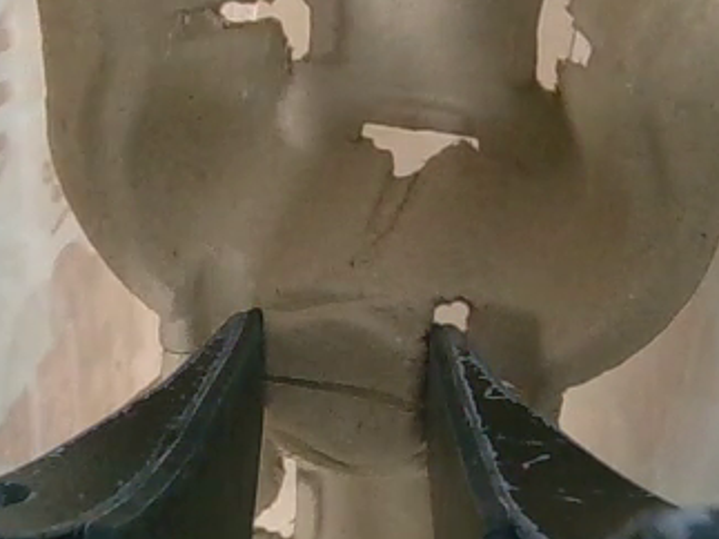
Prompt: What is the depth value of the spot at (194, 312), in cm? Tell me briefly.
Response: The estimated depth of the spot at (194, 312) from the camera is 15 centimetres.

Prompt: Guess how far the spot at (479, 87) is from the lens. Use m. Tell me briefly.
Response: The z-distance from the camera to the spot at (479, 87) is 0.15 metres.

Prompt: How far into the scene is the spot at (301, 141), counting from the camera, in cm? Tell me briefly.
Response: The spot at (301, 141) sits 16 centimetres from the camera.

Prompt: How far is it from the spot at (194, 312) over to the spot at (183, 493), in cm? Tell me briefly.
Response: The 3D distance between the spot at (194, 312) and the spot at (183, 493) comes to 7 centimetres.

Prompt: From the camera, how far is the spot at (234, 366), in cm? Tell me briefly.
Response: The distance from the camera to the spot at (234, 366) is 12 centimetres.

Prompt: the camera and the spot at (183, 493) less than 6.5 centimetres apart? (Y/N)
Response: N

